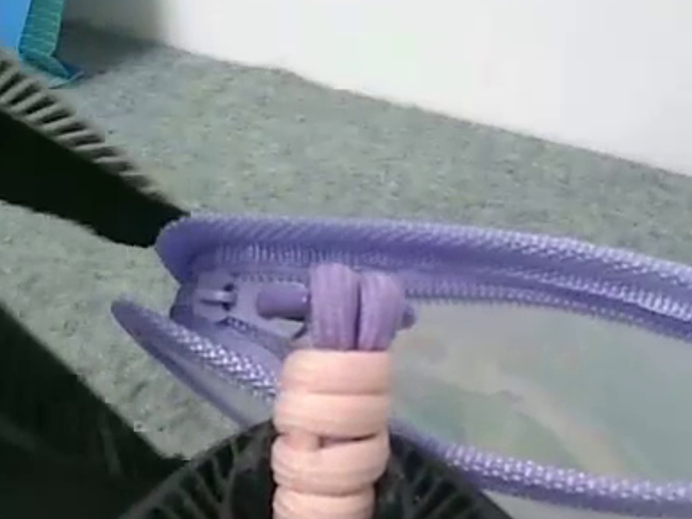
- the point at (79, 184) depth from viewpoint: 16 centimeters
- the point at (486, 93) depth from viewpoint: 54 centimeters
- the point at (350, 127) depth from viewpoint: 55 centimeters
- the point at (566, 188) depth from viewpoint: 49 centimeters
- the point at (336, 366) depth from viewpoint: 11 centimeters
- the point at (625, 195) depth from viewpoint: 48 centimeters
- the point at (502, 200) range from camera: 48 centimeters
